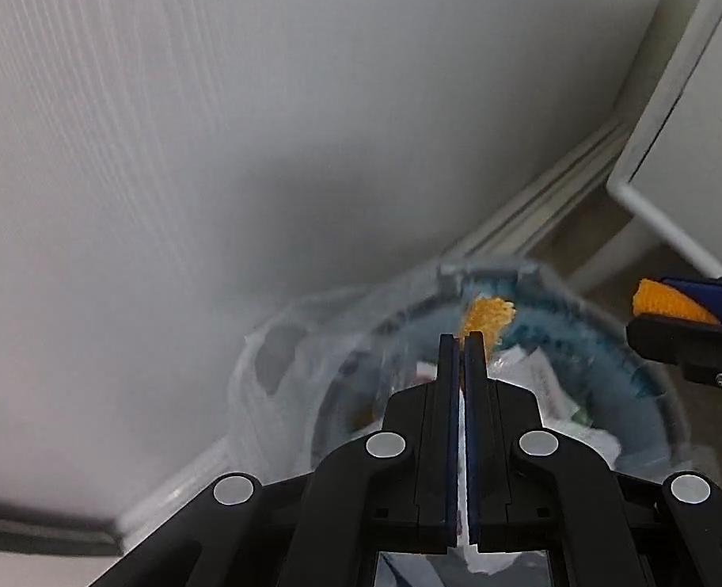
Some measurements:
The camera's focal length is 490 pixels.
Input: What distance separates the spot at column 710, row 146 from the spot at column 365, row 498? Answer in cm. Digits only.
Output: 37.2
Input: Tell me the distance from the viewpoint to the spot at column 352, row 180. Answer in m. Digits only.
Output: 0.321
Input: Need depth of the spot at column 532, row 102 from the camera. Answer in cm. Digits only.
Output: 42.2
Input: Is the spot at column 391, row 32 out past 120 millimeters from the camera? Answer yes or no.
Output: yes
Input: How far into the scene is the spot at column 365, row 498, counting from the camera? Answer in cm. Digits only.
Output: 6.8
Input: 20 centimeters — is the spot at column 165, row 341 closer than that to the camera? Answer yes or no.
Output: no
